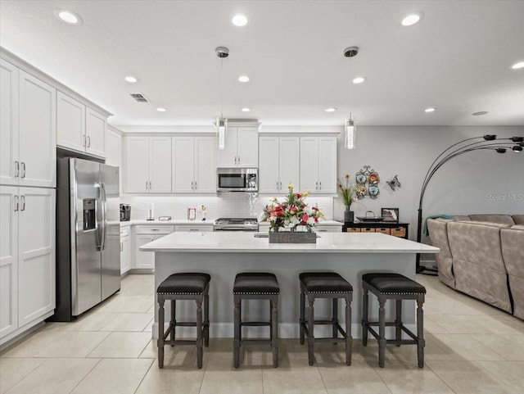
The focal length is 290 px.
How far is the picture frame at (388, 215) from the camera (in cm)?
552.0
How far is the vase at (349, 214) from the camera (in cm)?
518.4
